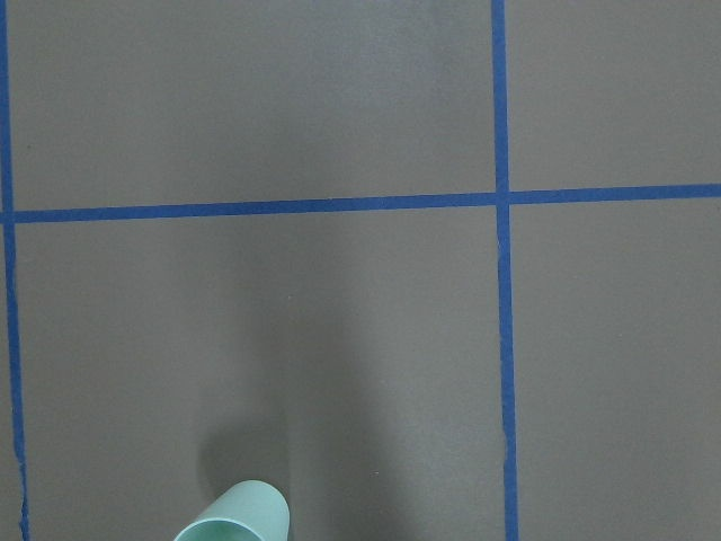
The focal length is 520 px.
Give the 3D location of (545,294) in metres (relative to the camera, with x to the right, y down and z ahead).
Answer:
(0.142, 0.020, 0.400)

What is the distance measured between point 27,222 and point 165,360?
0.162 metres

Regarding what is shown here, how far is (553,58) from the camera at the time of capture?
394 millimetres

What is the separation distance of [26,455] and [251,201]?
0.287 meters

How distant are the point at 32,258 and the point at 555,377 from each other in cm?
43.3

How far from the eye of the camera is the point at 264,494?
0.395 metres

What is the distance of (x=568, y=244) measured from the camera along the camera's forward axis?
39.8 centimetres

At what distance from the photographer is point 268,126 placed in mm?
412

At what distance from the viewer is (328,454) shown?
1.364 ft

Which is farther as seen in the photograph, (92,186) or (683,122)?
(92,186)

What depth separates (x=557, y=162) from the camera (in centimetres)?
39.7

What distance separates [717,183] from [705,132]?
0.039m

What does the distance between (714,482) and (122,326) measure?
48.1cm

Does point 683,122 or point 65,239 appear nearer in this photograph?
point 683,122

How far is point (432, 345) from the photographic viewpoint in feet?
1.337

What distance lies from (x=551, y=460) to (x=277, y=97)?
0.356 meters

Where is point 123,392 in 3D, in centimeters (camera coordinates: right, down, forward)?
(-19.5, 10.2, 42.6)

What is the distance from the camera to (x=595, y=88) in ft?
1.289

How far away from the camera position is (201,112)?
1.362 feet

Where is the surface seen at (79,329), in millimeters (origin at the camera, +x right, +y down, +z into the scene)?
(-232, 50, 428)
